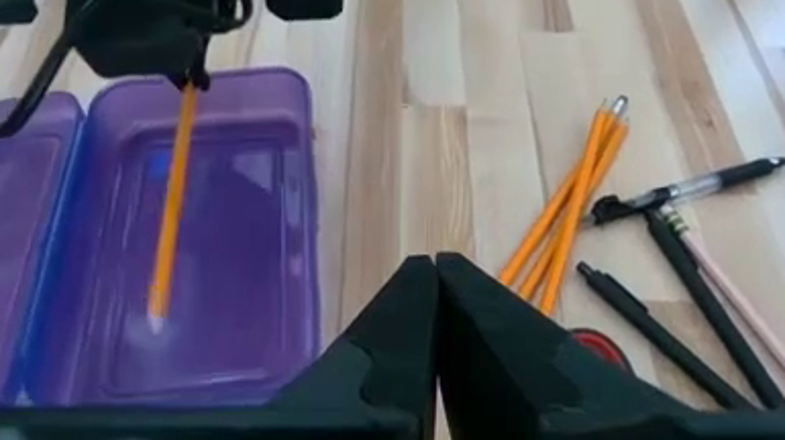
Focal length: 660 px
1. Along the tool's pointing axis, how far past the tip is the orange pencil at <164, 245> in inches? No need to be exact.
9
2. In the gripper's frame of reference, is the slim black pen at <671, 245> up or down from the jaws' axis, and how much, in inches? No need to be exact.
down by 4
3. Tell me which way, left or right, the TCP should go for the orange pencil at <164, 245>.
left
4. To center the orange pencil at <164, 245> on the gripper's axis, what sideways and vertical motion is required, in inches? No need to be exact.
left by 5, then down by 4
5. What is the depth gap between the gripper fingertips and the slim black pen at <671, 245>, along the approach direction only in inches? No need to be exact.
10
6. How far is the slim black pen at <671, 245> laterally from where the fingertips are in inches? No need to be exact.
right by 6
